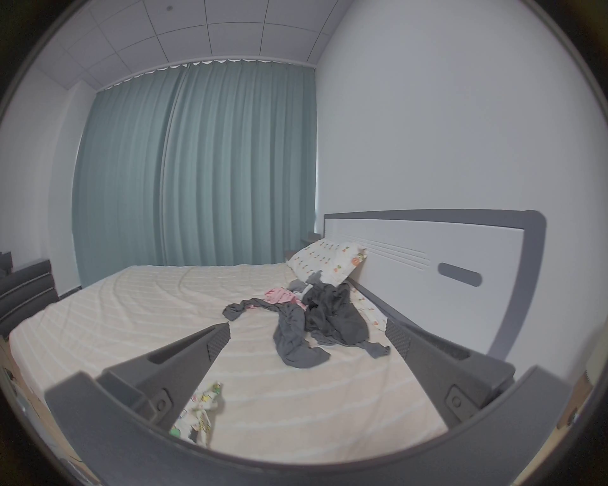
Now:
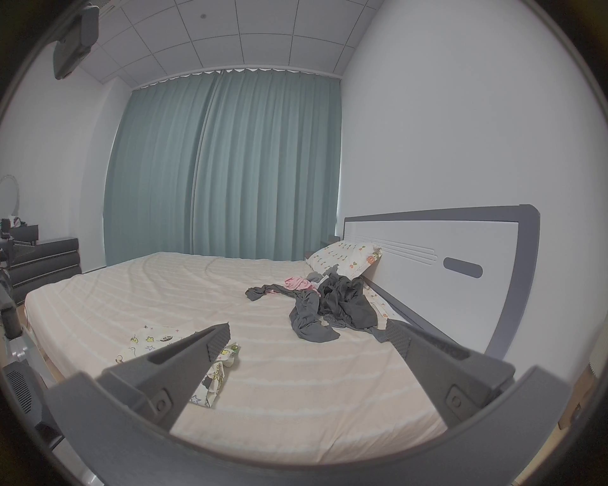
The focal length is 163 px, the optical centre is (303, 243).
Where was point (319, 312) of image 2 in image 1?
[306, 329]
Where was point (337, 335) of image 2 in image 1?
[327, 356]
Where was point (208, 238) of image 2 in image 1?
[181, 246]
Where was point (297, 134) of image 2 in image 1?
[270, 128]
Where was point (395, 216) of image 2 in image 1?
[380, 215]
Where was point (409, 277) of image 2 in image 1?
[399, 281]
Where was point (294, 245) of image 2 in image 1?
[273, 246]
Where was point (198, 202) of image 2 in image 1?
[167, 208]
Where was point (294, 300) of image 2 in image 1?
[276, 315]
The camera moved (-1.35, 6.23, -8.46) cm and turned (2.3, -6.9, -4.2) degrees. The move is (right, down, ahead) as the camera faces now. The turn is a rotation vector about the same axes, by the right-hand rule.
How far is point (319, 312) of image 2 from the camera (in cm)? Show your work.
In image 1: (306, 329)
Lens distortion: too large to triangulate
Estimated depth ≈ 63.3 cm
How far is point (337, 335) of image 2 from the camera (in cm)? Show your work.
In image 1: (327, 356)
Lens distortion: too large to triangulate
Estimated depth ≈ 49.7 cm
